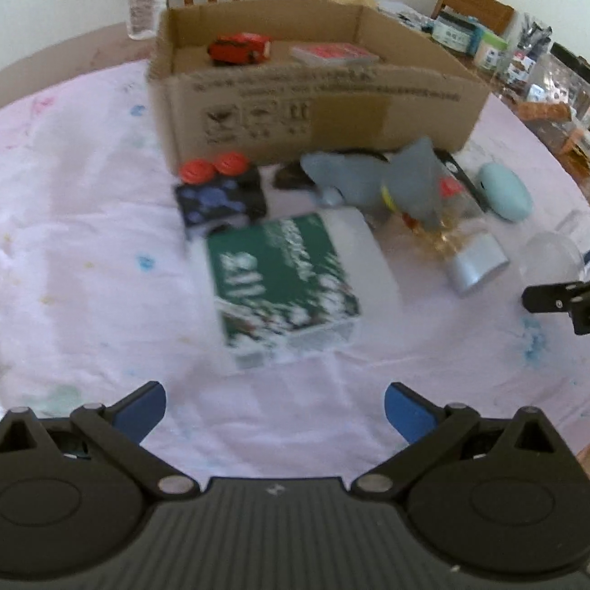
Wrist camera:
Width-wise, the green label located at (285, 300) comes in at 0.054 m.
From the camera's viewpoint, the closer of the green label located at (285, 300) and the low cardboard box located at (280, 109) is the green label.
The green label located at (285, 300) and the red toy car located at (245, 48) are 0.266 m apart.
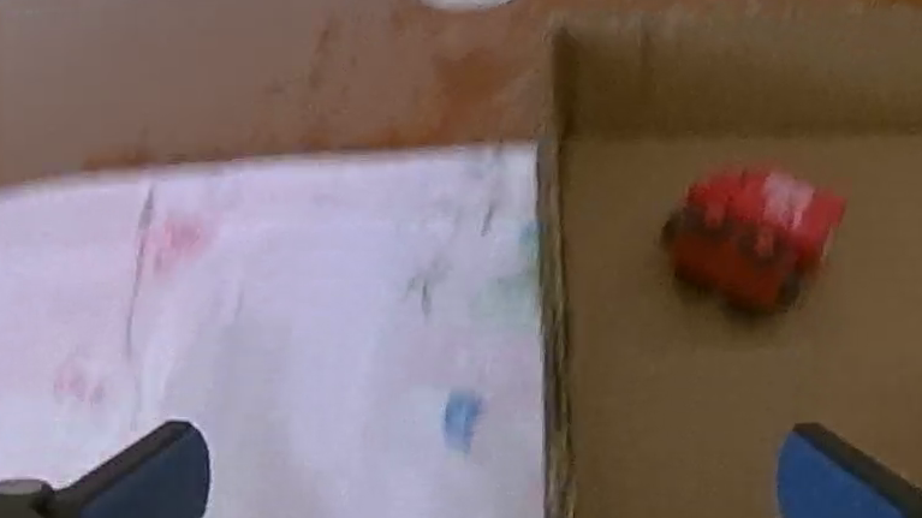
Width-wise, the red toy car located at (747, 233) comes in at 0.051 m.
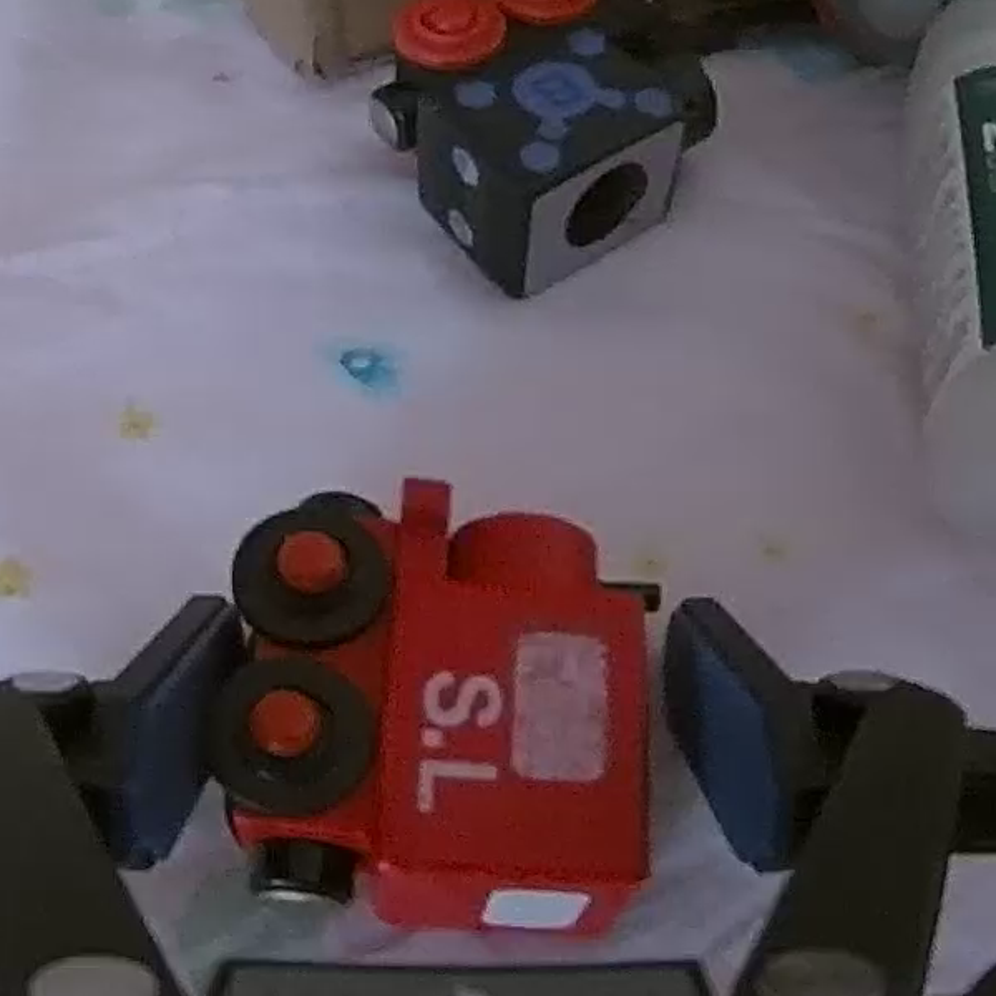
Width-wise, the red toy train located at (430, 726) comes in at 0.045 m.
